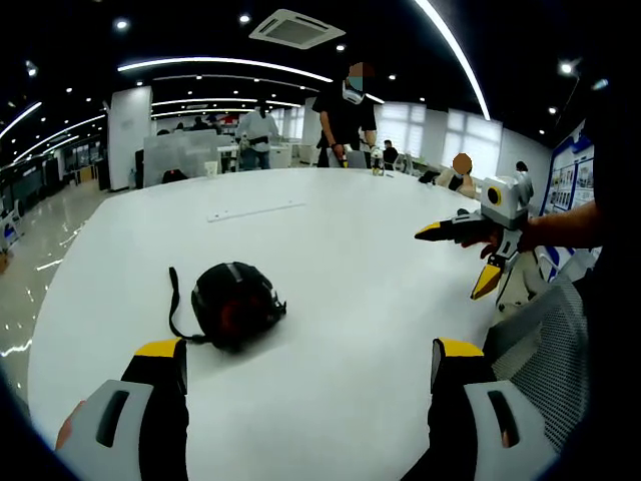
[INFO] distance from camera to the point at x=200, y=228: 18.2 in
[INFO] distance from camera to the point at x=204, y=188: 30.6 in
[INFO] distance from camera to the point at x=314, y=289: 12.6 in
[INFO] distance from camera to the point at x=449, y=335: 9.5 in
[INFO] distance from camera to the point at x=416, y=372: 7.7 in
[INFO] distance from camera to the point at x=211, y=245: 15.9 in
